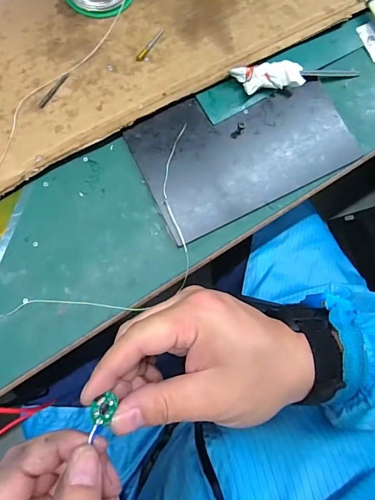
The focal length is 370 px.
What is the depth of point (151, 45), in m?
0.341
